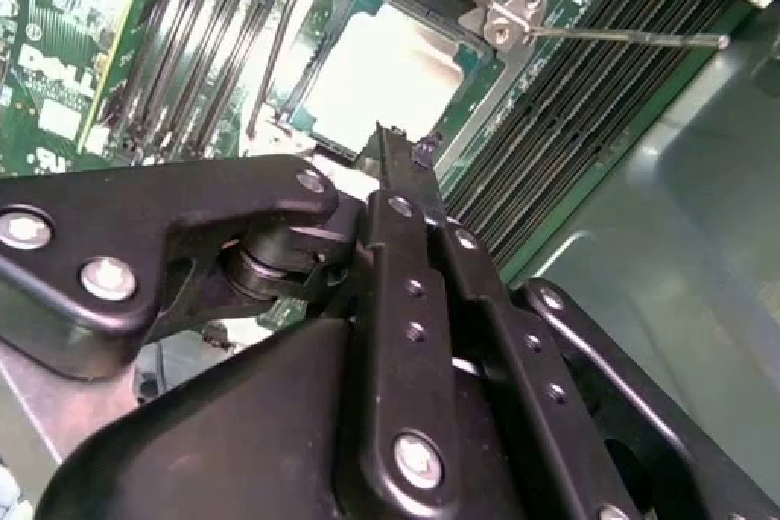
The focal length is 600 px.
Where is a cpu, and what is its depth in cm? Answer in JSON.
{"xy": [386, 73], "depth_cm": 19.5}
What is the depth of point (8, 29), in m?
0.198
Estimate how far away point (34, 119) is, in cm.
21.6
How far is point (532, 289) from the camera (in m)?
0.118
